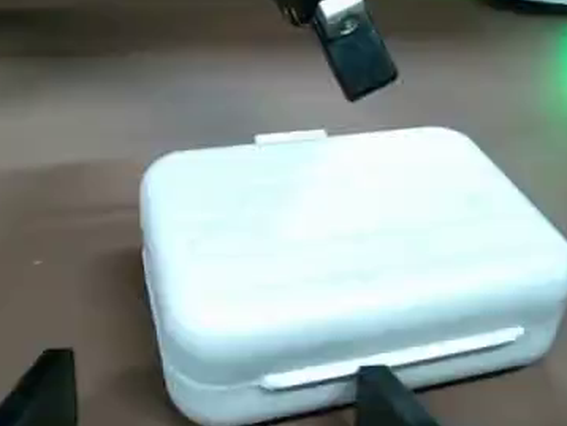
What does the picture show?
A closed white case with rounded corners sits on a brown surface, with dark gripper parts around it.
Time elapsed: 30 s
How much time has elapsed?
30 seconds have elapsed.
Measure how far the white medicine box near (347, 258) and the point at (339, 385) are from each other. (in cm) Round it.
about 3 centimetres
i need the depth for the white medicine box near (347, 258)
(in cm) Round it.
about 15 centimetres
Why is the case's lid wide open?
It isn't; the lid is closed.
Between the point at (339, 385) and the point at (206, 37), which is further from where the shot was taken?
the point at (206, 37)
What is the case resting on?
A brown surface
